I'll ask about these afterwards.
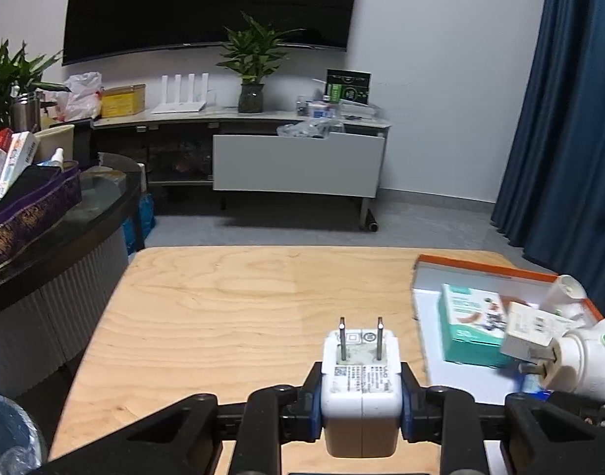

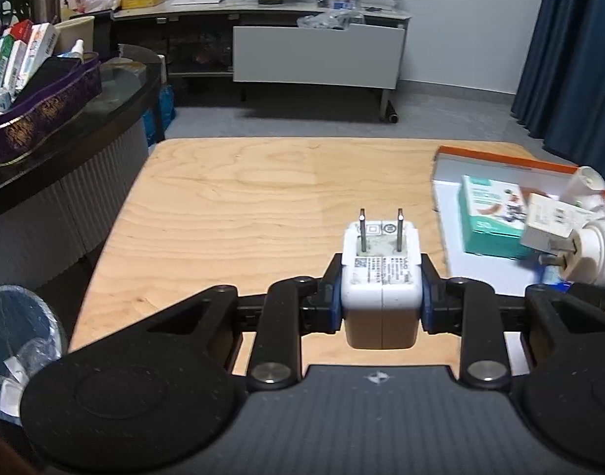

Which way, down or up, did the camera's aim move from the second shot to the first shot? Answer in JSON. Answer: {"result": "up"}
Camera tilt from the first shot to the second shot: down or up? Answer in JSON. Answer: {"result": "down"}
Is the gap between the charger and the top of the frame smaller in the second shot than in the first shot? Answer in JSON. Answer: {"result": "yes"}
